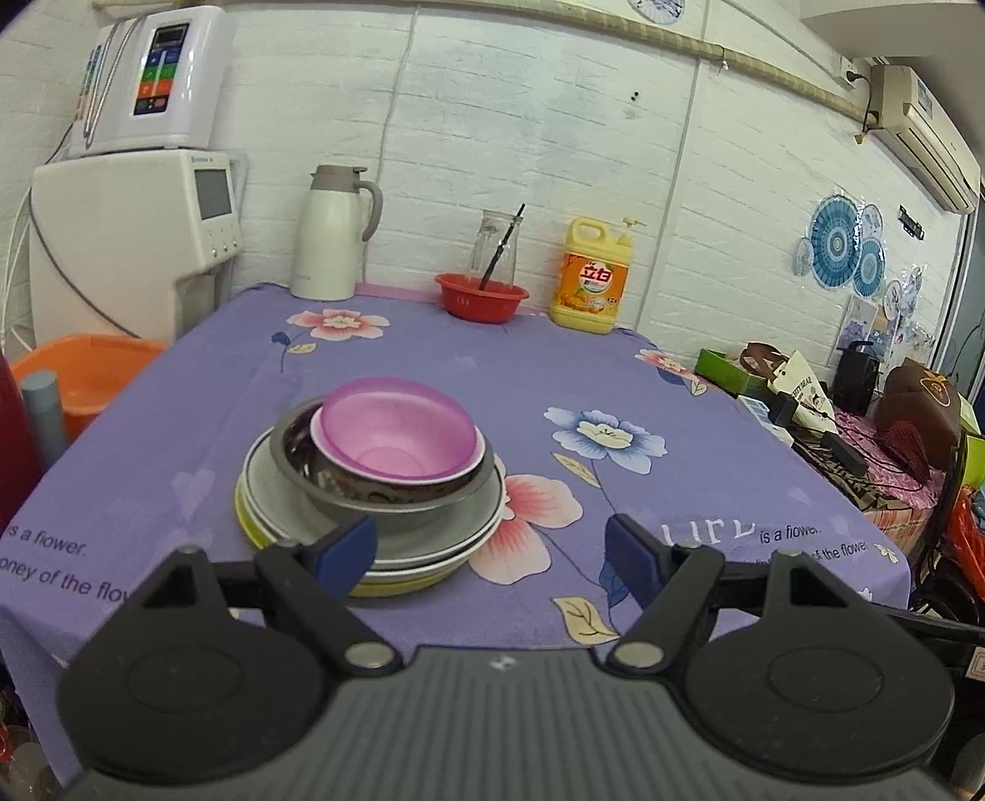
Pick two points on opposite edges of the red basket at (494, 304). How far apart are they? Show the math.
Real size ≈ 14.4 cm
Edge pixels: (442, 292), (517, 308)
Size in the image = √((517 - 442)² + (308 - 292)²) = 77 px
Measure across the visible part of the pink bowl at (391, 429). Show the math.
Real size ≈ 10.4 cm
Edge pixels: (320, 412), (475, 449)
Size in the image = √((475 - 320)² + (449 - 412)²) = 159 px
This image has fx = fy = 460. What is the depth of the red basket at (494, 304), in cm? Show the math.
Distance = focal length · real size / size in the image = 460 · 14.4 / 77 = 86.0 cm
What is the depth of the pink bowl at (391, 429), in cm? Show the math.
Distance = focal length · real size / size in the image = 460 · 10.4 / 159 = 30.1 cm
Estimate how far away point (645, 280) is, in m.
1.075
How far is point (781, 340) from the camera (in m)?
1.253
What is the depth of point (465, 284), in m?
0.909
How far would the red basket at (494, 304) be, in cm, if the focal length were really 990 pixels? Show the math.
Distance = focal length · real size / size in the image = 990 · 14.4 / 77 = 185.1 cm
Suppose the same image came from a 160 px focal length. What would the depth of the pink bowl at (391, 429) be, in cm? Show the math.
Distance = focal length · real size / size in the image = 160 · 10.4 / 159 = 10.5 cm
